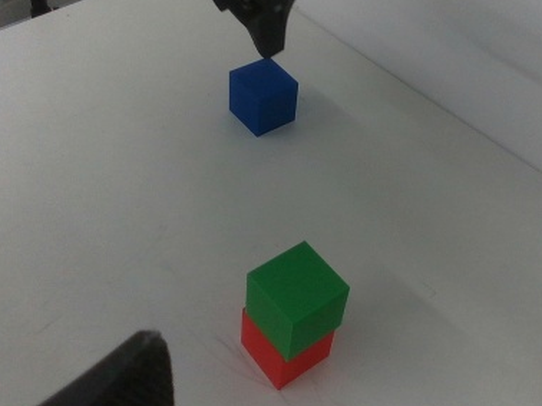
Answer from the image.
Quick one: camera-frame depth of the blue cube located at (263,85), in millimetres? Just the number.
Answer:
636
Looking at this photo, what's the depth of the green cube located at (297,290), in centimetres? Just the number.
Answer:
42.6
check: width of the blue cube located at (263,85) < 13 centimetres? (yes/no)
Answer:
Yes.
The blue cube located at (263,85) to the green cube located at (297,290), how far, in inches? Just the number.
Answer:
10.9
